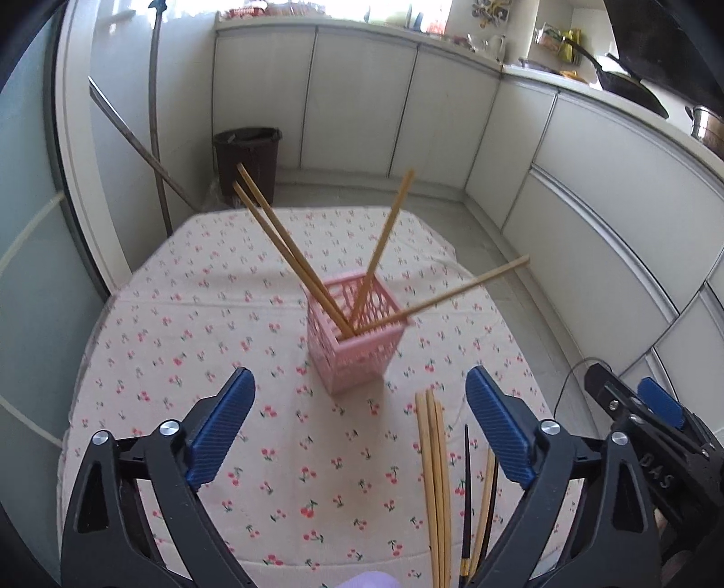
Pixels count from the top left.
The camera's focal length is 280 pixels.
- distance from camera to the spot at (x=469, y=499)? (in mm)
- Roughly 215 mm.
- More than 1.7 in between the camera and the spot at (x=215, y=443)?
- Yep.
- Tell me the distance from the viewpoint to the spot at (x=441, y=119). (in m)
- It's roughly 1.014 m from the lens.
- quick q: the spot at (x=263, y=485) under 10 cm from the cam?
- Nope.
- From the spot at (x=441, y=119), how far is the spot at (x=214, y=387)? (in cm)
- Somewhere around 125.9 cm.
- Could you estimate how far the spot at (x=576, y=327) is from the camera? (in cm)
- Approximately 65.8 cm.
